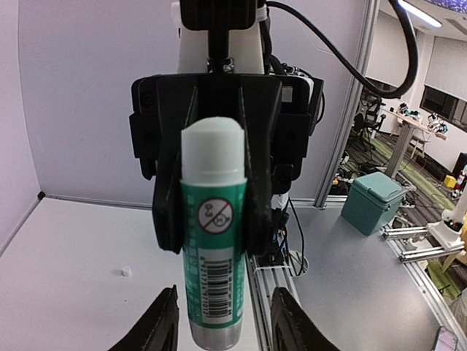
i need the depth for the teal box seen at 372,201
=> 72.5 cm
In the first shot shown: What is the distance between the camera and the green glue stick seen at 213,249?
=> 6.6 cm
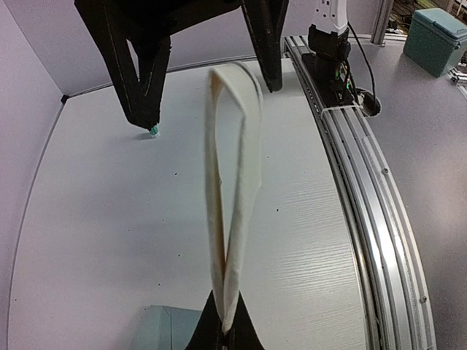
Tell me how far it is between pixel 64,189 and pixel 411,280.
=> 71.2 cm
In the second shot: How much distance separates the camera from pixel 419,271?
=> 30.0 cm
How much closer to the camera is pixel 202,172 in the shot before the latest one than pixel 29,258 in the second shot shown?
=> 34.6 cm
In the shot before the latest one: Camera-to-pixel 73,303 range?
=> 43.9 cm
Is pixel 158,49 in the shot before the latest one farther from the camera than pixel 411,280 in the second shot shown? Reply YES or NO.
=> YES
